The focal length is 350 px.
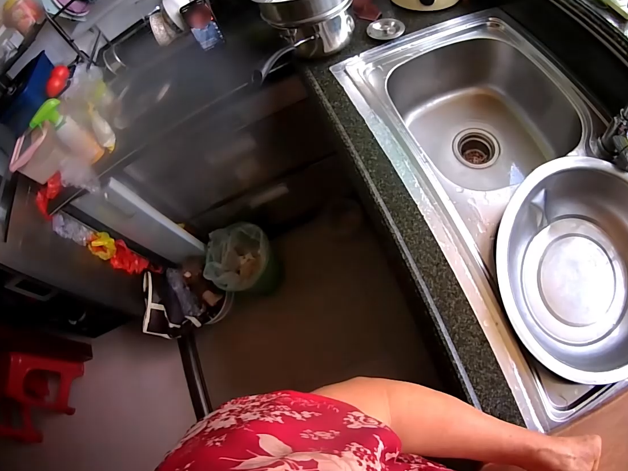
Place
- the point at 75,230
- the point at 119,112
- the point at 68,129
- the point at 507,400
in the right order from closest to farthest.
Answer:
the point at 507,400
the point at 68,129
the point at 119,112
the point at 75,230

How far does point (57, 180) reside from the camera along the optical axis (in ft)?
2.687

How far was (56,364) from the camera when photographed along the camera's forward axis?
158.6 centimetres

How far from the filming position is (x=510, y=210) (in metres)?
0.446

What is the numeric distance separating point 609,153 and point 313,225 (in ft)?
3.688

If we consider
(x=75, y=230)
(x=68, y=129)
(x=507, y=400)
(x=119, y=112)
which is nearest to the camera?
(x=507, y=400)

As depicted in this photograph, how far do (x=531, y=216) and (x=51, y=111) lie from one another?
1.052 metres

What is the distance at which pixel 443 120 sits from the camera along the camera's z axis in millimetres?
766

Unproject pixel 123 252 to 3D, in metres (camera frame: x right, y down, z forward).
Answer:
(-0.694, 0.065, 1.148)

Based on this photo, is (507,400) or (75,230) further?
(75,230)

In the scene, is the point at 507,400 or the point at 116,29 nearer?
the point at 507,400

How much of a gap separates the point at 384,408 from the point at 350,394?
36mm

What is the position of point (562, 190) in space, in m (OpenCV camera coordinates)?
(0.408, -0.070, 0.467)

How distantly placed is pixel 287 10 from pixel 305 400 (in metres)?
0.664

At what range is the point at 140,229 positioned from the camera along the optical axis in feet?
3.749

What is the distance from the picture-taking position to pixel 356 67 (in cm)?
66.2

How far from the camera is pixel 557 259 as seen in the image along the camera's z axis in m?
0.479

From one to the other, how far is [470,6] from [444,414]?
2.822 feet

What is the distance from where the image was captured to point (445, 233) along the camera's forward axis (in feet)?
1.596

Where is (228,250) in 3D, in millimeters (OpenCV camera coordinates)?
(-308, 54, 1244)

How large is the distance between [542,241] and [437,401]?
363 mm

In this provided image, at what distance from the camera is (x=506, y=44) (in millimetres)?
607
